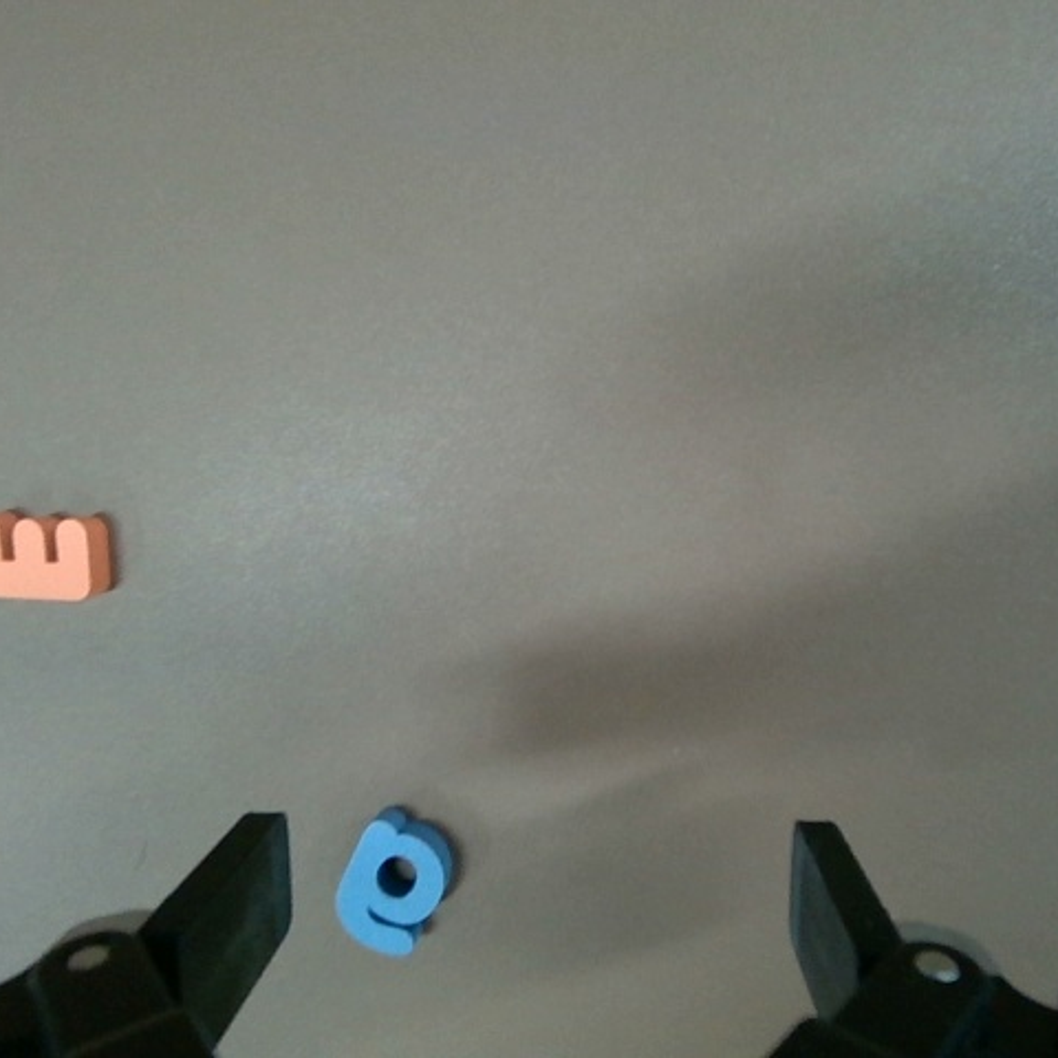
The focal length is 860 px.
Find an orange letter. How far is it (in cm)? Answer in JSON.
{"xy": [40, 554], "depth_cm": 20.4}
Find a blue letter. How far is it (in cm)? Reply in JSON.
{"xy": [395, 876], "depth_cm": 21.2}
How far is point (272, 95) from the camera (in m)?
0.187
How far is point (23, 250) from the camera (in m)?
0.200
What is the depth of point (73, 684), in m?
0.217
